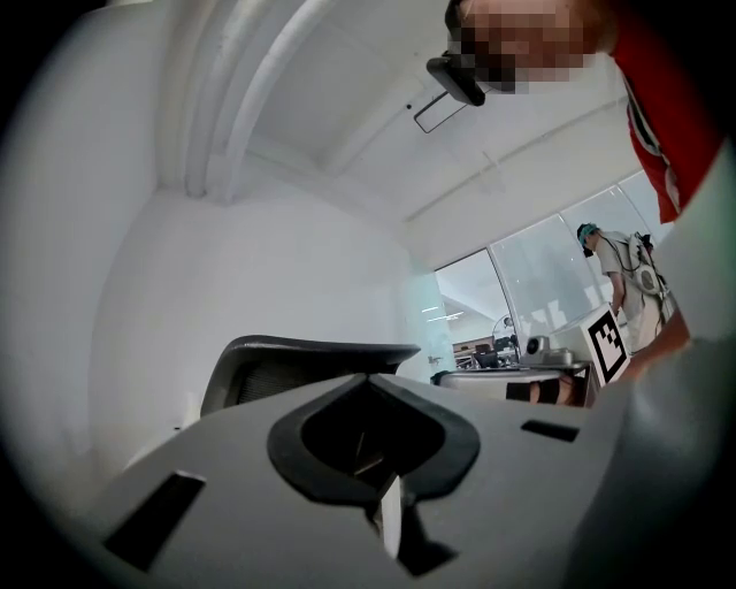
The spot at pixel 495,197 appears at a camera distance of 7.0 ft.
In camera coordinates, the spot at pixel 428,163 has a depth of 6.6 ft.
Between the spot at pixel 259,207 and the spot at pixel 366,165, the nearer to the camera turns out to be the spot at pixel 259,207.
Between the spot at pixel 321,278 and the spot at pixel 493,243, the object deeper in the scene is the spot at pixel 493,243.
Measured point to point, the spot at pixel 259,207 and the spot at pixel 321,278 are 2.6 ft apart.
